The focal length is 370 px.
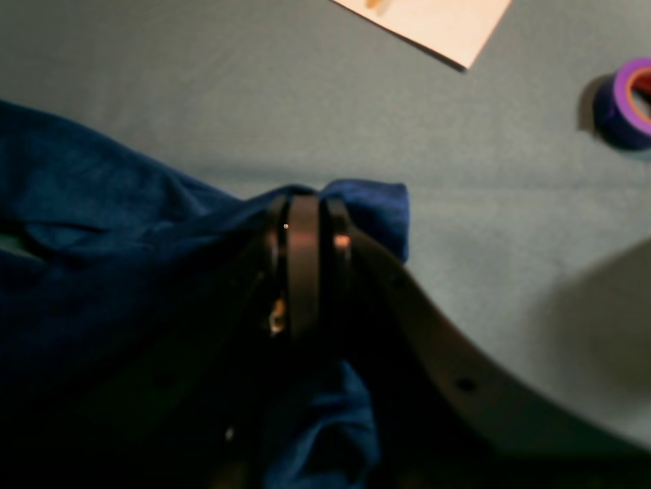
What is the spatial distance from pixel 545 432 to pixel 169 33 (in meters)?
0.255

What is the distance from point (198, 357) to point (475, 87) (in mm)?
226

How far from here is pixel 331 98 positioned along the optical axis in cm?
21.5

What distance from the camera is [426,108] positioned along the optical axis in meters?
0.218

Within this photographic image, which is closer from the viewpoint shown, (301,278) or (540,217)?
(301,278)

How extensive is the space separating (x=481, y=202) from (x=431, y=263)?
0.149 feet

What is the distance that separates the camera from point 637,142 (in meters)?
0.219

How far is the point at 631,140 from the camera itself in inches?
8.62

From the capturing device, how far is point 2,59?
8.18 inches

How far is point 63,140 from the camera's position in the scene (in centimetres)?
18.5

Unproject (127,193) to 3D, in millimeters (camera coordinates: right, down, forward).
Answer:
(-93, -24, 172)

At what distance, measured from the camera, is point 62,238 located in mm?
165

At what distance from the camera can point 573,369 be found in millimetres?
194

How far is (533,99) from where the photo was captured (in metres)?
0.226

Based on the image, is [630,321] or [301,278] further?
[630,321]

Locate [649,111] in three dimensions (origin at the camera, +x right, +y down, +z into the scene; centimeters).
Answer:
(19.7, -8.1, 22.9)

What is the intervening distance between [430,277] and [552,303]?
2.63 inches

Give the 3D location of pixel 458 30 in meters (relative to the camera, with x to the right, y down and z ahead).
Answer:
(0.082, -0.132, 0.231)

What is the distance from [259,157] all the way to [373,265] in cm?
13.7

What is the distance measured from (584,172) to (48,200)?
0.282 metres

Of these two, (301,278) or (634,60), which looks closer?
(301,278)
